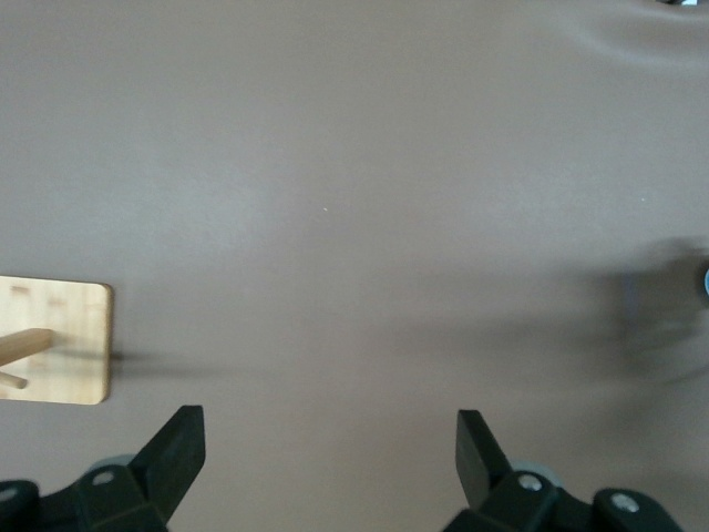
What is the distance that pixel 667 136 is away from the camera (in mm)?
584

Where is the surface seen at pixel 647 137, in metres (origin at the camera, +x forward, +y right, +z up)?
(0.583, 0.397, 0.182)

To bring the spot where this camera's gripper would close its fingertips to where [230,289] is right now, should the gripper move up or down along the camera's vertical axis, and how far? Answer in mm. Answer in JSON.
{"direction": "up", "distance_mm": 37}

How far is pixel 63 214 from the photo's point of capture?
0.555m

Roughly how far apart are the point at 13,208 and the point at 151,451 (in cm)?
59.5

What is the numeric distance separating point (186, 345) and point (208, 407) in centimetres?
9.0

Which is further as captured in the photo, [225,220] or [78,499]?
[225,220]

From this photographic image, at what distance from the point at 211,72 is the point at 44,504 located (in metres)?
0.558

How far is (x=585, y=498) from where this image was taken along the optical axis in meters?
0.612

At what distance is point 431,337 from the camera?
588 millimetres

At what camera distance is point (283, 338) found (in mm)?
579

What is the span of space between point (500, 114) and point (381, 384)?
0.397 meters

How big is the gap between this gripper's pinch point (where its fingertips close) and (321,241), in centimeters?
42.2

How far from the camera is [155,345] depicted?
0.572 metres

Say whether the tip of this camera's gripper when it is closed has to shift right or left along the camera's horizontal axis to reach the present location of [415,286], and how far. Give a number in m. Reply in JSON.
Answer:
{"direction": "right", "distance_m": 0.089}

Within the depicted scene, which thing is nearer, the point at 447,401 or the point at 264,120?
the point at 264,120

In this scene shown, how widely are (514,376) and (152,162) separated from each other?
0.567 metres

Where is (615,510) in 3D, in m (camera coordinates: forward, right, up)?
(0.095, 0.057, -0.053)

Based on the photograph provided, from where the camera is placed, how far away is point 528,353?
59.5 cm

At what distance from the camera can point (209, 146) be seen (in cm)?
55.8

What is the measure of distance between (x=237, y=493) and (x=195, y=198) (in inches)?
16.01

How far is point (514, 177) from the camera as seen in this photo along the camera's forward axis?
578 mm

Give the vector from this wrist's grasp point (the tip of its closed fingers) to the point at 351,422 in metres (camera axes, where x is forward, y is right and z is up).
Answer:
(0.426, 0.002, -0.147)

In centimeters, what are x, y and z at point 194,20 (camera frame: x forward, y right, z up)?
(54.6, -21.0, 32.1)
